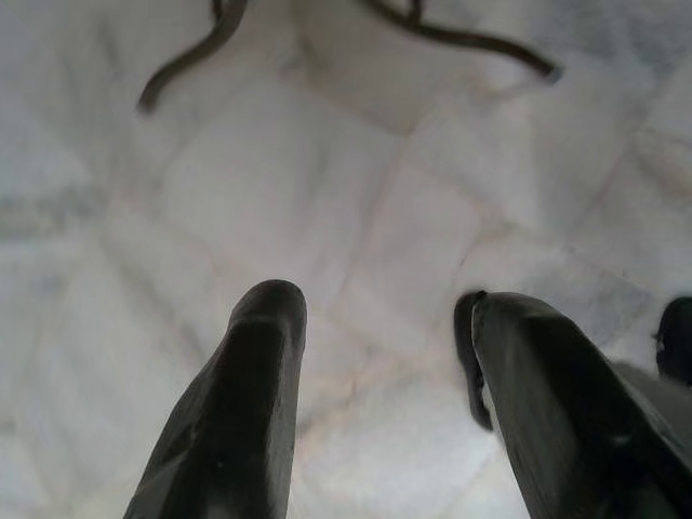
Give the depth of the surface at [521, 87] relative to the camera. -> It's 648 millimeters away.
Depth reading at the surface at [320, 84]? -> Somewhere near 727 millimeters.
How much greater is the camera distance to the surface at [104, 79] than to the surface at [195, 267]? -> Looks like 132 millimeters.
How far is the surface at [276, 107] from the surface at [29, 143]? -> The distance is about 504 millimeters.
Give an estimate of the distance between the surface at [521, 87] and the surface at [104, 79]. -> Around 758 millimeters, point to point.
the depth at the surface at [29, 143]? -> The camera is 841 millimeters from the surface at [29, 143].
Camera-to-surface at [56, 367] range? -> Roughly 759 millimeters.
